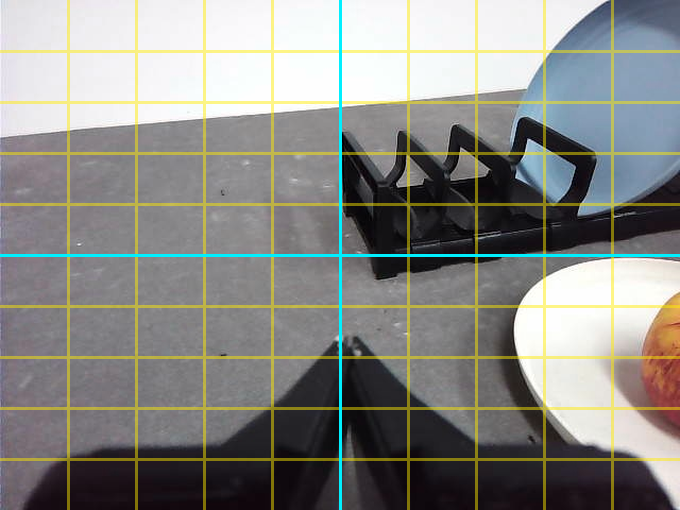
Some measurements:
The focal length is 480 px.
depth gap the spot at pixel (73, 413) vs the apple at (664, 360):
4cm.
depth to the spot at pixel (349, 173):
43cm.
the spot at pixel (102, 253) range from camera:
41cm.
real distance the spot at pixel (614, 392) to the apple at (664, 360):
5cm.
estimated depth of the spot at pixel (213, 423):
26cm.
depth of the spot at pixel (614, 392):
27cm.
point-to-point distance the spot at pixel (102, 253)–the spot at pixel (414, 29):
57cm.
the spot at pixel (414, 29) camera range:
74cm.
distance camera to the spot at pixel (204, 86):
71cm.
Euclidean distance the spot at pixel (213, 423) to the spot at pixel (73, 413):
8cm.
